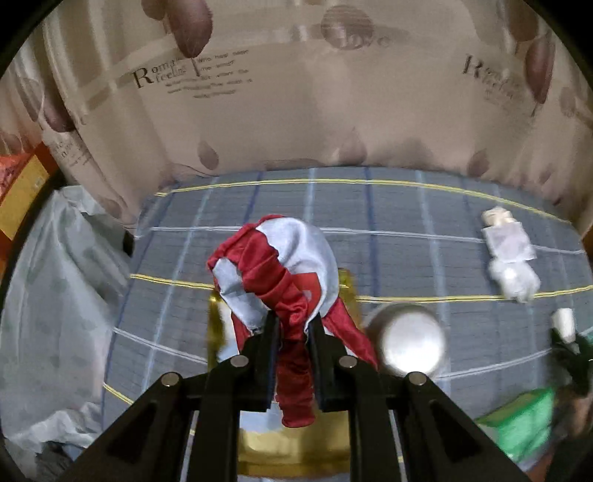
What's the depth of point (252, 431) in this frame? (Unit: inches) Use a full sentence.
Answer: Seen from the camera, point (252, 431) lies at a depth of 7.7 inches.
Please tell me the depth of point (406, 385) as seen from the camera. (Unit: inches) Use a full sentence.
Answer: Looking through the camera, point (406, 385) is about 2.4 inches away.
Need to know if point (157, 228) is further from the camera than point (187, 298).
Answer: yes
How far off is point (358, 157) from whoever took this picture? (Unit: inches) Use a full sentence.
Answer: The image puts point (358, 157) at a depth of 15.5 inches.
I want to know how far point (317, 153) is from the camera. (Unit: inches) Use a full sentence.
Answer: Point (317, 153) sits 15.8 inches from the camera.
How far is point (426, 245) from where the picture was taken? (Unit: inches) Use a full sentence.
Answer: Measured from the camera, point (426, 245) is 12.4 inches away.
